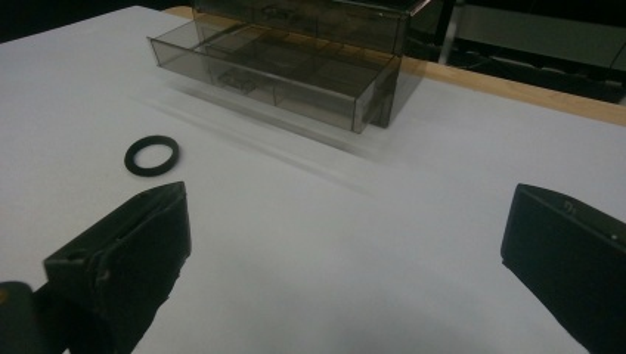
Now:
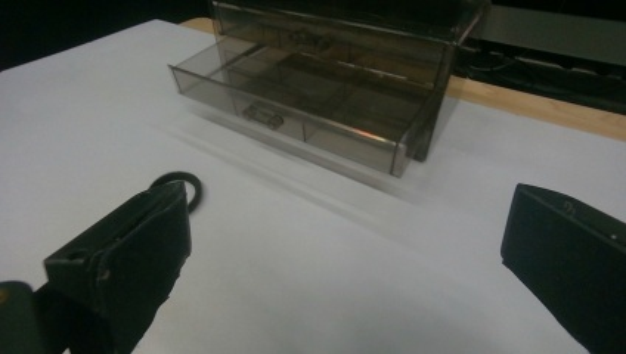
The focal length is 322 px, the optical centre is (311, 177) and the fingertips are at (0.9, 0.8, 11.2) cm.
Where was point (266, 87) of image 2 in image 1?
[241, 61]
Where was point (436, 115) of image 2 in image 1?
[395, 82]
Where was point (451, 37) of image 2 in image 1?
[404, 7]
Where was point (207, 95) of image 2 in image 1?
[185, 68]
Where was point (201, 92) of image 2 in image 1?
[179, 65]
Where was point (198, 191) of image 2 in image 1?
[175, 153]
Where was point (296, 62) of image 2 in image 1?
[269, 39]
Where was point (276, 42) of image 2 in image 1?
[250, 17]
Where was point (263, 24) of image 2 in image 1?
[238, 1]
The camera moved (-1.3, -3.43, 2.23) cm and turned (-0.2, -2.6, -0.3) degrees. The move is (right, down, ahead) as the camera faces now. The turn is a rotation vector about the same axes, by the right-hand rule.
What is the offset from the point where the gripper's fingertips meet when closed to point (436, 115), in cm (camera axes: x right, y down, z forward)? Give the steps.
In image 1: (395, 82)
Lens distortion: small
Without the rotation = (395, 82) rotated by (0.2, 2.6, 0.3) degrees = (411, 80)
Disparity in y = 80 - 115 = -35 px
Pixels from centre = 80 - 177 = -97 px
Depth = (focal length × move down - pixels from centre × move ahead) / disparity = (322 × (-3.43) - (-97) × 2.23) / (-35) = (-1104.46 - (-216.31)) / (-35) = -888.15 / (-35) = 25.4 cm
Right of the camera = (x - centre x) × depth / focal length = (436 - 311) × 25.4 / 322 = 9.9 cm
Down from the camera = (y - centre y) × depth / focal length = (115 - 177) × 25.4 / 322 = -4.9 cm
From the fingertips = (right, down, depth) - fingertips = (9.9, -4.9, 25.4) - (0.9, 0.8, 11.2) = (9.0, -5.7, 14.2) cm
Between the fingers? no
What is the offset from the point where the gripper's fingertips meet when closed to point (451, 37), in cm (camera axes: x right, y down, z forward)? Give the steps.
In image 1: (404, 7)
Lens distortion: small
Without the rotation = (404, 7) rotated by (0.2, 2.6, 0.3) degrees = (421, 4)
Disparity in y = 4 - 37 = -33 px
Pixels from centre = 4 - 177 = -173 px
Depth = (focal length × move down - pixels from centre × move ahead) / disparity = (322 × (-3.43) - (-173) × 2.23) / (-33) = (-1104.46 - (-385.79)) / (-33) = -718.67 / (-33) = 21.8 cm
Right of the camera ≈ 9.6 cm
Down from the camera ≈ -9.6 cm
From the fingertips = (right, down, depth) - fingertips = (9.6, -9.6, 21.8) - (0.9, 0.8, 11.2) = (8.7, -10.4, 10.6) cm
Between the fingers? no
